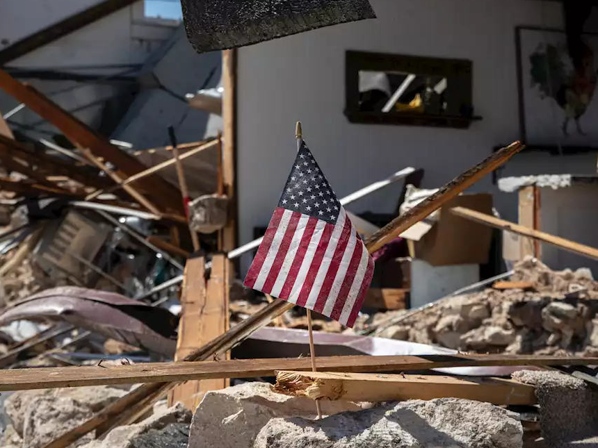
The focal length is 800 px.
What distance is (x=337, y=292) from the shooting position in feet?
10.4

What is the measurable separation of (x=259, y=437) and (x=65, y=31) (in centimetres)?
1370

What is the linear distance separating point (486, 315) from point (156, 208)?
15.6ft

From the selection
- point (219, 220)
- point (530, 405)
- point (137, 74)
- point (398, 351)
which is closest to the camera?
point (530, 405)

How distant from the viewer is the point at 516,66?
33.3 feet

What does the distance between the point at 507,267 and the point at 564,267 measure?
568 mm

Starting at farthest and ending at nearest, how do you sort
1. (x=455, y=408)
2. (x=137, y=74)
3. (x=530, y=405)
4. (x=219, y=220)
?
(x=137, y=74)
(x=219, y=220)
(x=530, y=405)
(x=455, y=408)

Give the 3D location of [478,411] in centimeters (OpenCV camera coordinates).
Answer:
(71, 74, 314)

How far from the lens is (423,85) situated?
1166cm

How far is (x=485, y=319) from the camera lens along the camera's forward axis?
6.24m

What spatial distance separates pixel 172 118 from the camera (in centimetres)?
1547

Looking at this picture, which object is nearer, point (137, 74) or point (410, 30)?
point (410, 30)

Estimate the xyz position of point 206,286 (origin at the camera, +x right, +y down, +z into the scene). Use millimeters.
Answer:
(-801, 540, 6881)

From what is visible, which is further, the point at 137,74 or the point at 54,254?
the point at 137,74

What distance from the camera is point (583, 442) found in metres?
3.60

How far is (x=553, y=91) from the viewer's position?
1028 cm

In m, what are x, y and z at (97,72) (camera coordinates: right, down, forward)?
(-3.94, -2.95, 15.66)

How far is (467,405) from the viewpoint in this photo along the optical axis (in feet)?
10.4

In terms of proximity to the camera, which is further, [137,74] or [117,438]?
[137,74]

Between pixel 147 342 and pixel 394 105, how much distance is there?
6.21 m

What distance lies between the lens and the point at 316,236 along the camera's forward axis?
3173 millimetres

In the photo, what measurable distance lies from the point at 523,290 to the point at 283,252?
3.80 meters

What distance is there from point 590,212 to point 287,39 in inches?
154
